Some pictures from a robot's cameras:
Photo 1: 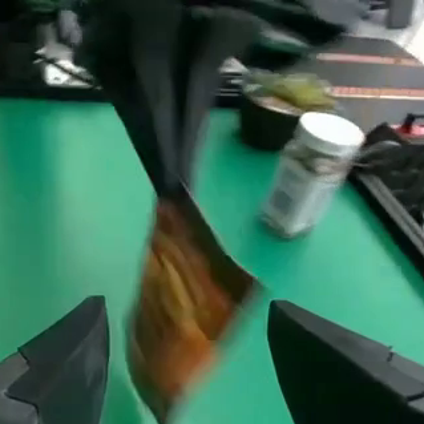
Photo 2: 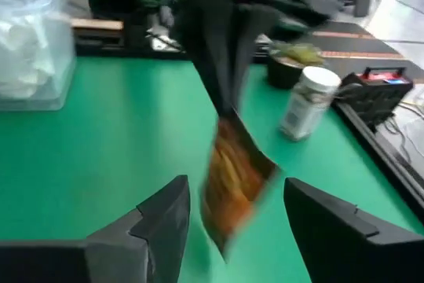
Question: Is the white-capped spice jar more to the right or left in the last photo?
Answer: right

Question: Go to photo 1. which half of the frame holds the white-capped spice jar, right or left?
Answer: right

